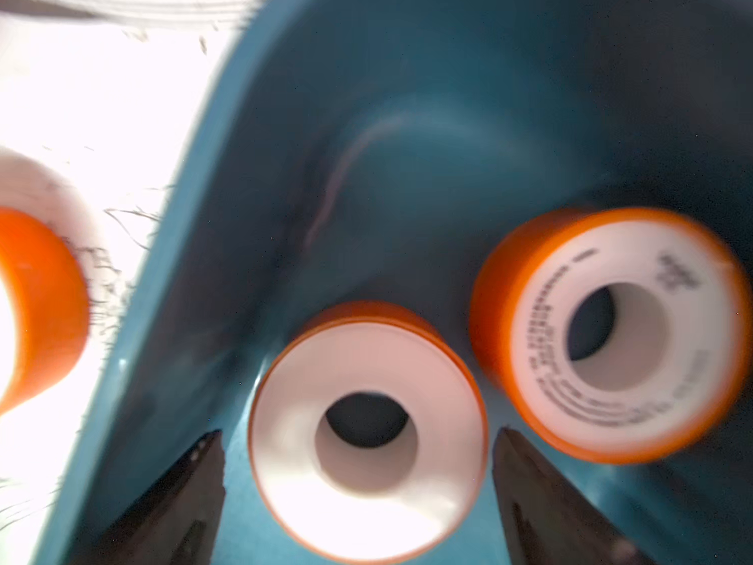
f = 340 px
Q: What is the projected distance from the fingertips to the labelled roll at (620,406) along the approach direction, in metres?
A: 0.009 m.
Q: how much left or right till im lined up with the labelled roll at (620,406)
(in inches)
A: 3.0 in to the right.
